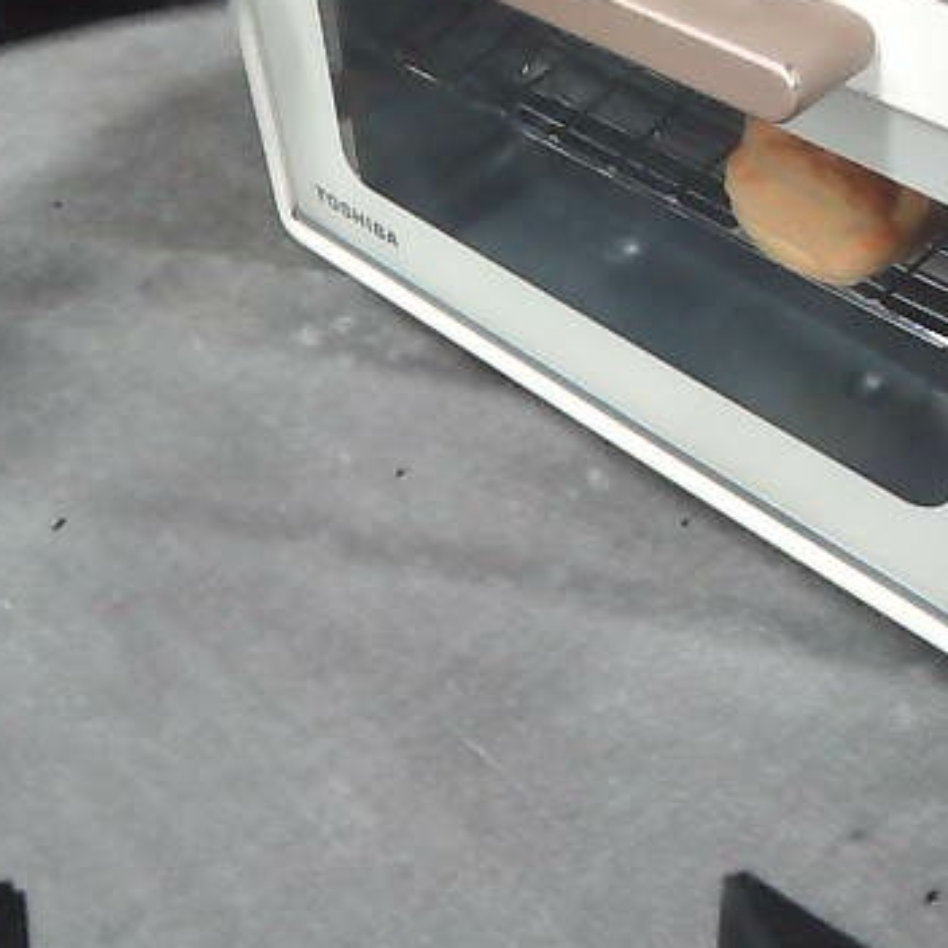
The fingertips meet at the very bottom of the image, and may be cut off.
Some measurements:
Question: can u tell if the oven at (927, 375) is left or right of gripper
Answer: right

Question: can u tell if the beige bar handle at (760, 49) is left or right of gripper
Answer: right

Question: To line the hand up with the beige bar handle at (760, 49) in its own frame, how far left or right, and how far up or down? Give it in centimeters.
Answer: right by 7.1 centimeters / up by 9.0 centimeters

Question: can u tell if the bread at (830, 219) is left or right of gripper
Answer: right

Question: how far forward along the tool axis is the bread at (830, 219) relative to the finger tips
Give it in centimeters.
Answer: 21.2 centimeters

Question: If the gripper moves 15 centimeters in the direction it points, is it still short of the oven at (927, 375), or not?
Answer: yep

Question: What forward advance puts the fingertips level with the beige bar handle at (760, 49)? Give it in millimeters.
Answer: 143 millimeters

